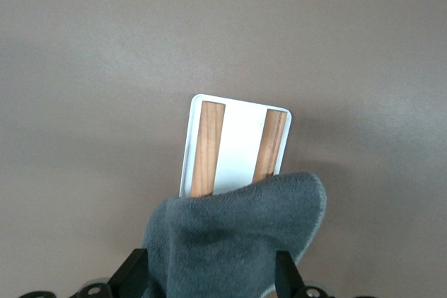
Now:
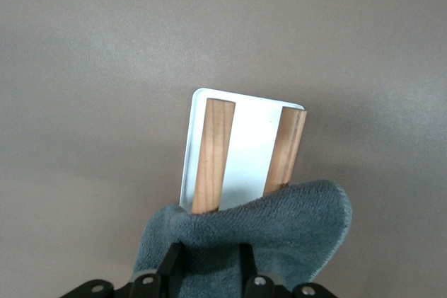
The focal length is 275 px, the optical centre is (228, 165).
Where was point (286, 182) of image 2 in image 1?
[270, 172]
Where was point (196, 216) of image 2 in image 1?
[193, 199]
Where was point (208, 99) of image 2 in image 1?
[203, 101]
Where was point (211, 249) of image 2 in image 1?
[206, 227]
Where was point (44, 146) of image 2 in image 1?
[56, 145]
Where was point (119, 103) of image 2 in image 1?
[125, 107]
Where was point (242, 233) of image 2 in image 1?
[232, 214]
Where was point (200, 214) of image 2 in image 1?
[196, 197]
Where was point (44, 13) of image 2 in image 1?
[61, 28]
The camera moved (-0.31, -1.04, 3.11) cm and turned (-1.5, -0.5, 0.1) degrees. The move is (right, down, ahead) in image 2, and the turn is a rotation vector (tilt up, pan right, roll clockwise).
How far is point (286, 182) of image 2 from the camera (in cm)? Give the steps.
In image 1: (270, 172)
Lens distortion: small
Corrected for the turn = (270, 172) rotated by (1.5, 0.5, -0.1) degrees = (272, 165)
Parallax in y = 165 - 182 = -17 px
Pixels from centre = 165 - 165 = 0 px
Depth = (focal length * move down - pixels from centre * move ahead) / parallax = (275 * (-1.04) - 0 * 3.11) / (-17) = (-286 - 0) / (-17) = -286 / (-17) = 16.8 cm
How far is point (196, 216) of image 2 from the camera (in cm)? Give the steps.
In image 1: (193, 199)
Lens distortion: small
Corrected for the turn = (193, 199) rotated by (1.5, 0.5, -0.1) degrees = (196, 192)
Parallax in y = 192 - 216 = -24 px
Pixels from centre = 192 - 165 = 27 px
Depth = (focal length * move down - pixels from centre * move ahead) / parallax = (275 * (-1.04) - 27 * 3.11) / (-24) = (-286 - 83.97) / (-24) = -369.97 / (-24) = 15.4 cm
